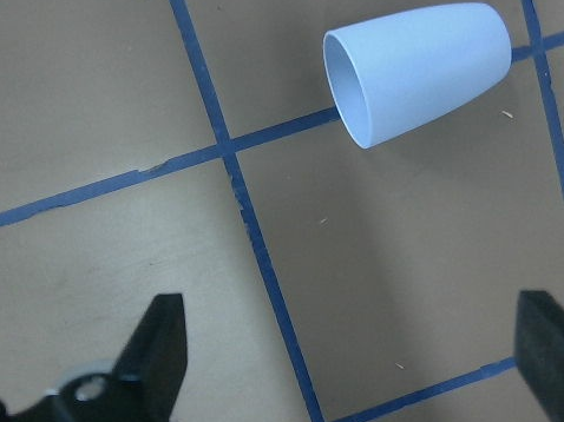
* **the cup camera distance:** 32.4 centimeters.
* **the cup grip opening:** 6.9 centimeters.
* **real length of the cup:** 11.9 centimeters.
